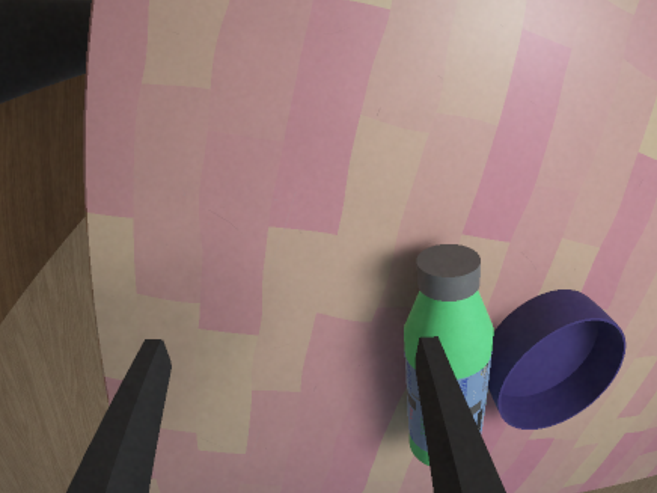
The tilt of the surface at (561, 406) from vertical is 2 degrees.
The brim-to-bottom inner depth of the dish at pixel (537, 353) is 2.9 cm.
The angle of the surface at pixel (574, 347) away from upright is 90 degrees.
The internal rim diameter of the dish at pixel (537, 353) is 8.9 cm.
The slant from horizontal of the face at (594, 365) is 86 degrees.
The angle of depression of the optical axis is 62 degrees.
